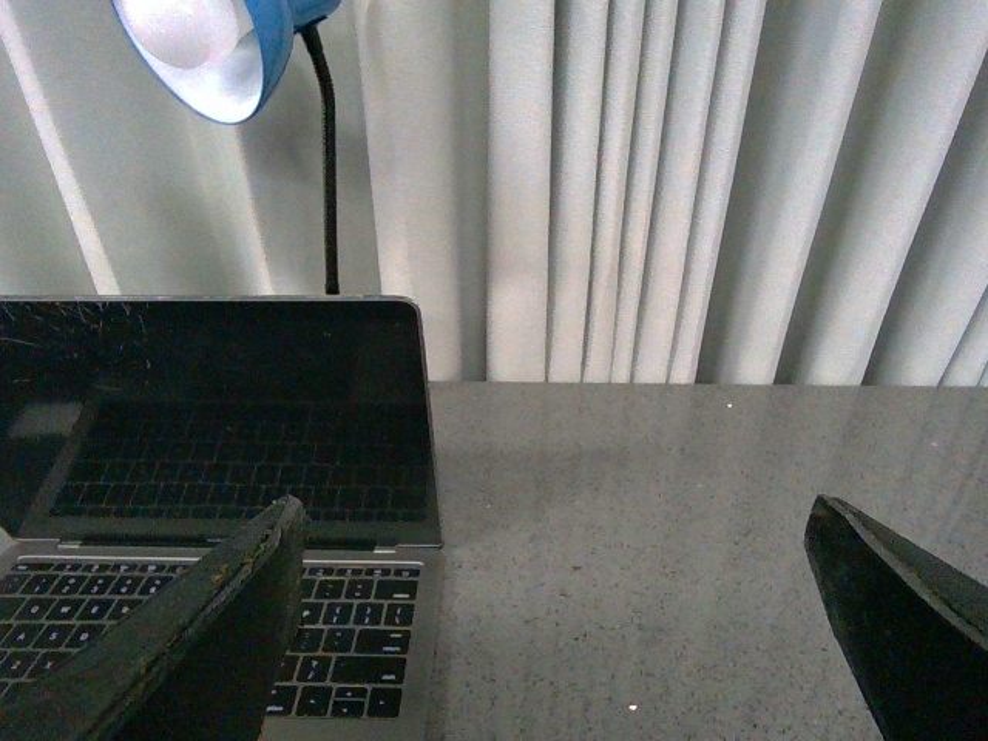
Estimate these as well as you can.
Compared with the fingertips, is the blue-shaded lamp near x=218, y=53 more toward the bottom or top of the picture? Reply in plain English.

The blue-shaded lamp near x=218, y=53 is closer to the top edge than the fingertips.

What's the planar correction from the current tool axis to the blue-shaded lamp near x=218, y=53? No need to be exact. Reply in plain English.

16 cm to the left and 6 cm up, roughly.

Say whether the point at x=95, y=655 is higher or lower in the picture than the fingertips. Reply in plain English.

The point at x=95, y=655 is lower in the picture.

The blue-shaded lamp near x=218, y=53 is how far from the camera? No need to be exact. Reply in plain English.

Approximately 34 cm.

